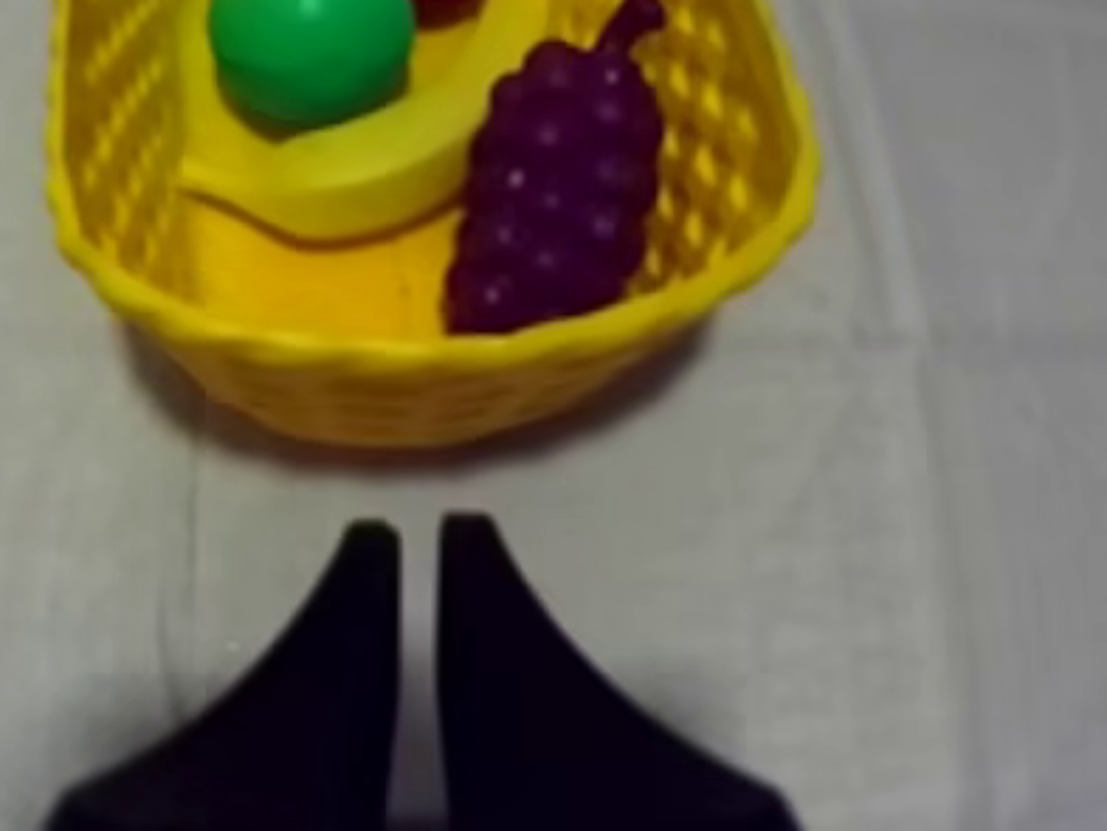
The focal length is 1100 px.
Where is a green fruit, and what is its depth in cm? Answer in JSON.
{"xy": [308, 21], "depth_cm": 30.7}
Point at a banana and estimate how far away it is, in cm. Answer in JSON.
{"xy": [342, 181], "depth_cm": 31.3}
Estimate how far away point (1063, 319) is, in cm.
35.8
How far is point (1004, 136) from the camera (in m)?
0.390
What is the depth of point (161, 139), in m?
0.312
